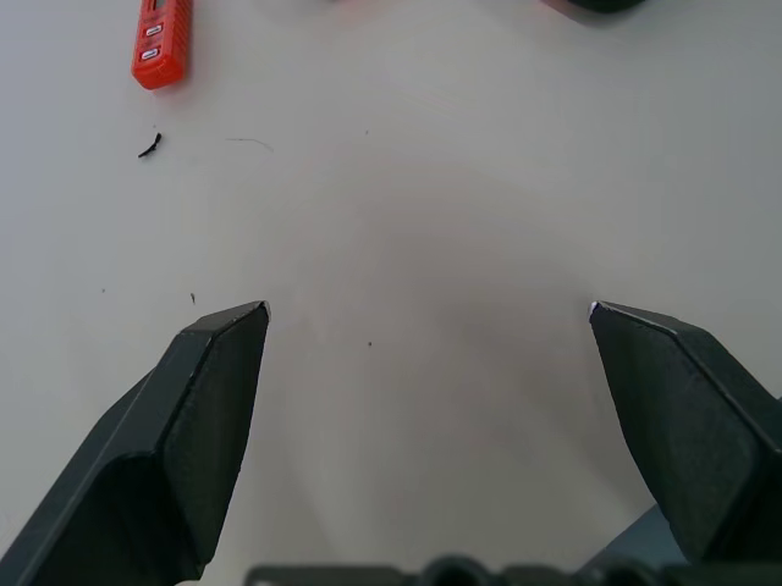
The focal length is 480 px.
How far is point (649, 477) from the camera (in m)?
0.079
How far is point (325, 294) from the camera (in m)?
0.126
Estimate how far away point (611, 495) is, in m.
0.092
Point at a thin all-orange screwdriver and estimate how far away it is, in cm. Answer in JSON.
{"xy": [160, 43], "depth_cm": 17.5}
